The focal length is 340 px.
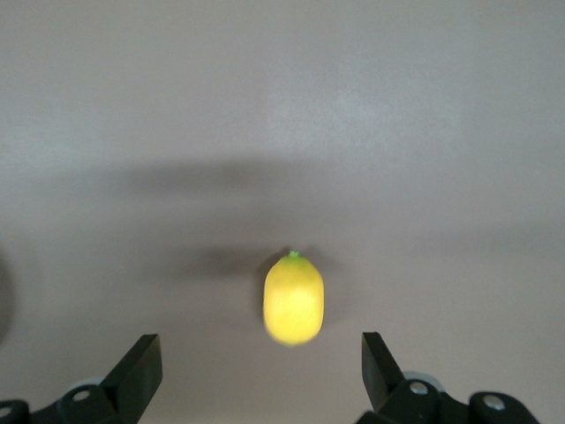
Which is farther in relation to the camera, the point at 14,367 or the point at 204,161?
the point at 14,367

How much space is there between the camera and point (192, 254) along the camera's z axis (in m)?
0.364

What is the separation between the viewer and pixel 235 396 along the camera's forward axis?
38.7 centimetres

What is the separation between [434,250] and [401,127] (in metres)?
0.132

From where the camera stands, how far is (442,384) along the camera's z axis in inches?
15.01

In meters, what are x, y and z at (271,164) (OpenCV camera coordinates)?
(-0.013, -0.049, 0.347)

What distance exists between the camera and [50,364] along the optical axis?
0.386m

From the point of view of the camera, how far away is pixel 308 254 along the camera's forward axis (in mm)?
362

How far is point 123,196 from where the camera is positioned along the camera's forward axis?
35.5 centimetres

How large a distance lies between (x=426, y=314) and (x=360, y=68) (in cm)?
26.5

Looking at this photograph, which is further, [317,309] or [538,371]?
[538,371]

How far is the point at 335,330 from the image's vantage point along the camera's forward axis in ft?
1.226

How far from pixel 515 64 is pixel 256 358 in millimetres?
401

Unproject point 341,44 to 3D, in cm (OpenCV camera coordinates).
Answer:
(5.4, -16.3, 32.7)

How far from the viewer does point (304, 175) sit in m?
0.348

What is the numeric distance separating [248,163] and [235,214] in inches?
2.12

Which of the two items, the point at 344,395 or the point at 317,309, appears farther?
the point at 344,395

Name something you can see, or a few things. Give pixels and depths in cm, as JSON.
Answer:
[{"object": "lemon", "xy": [292, 299], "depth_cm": 31.1}]
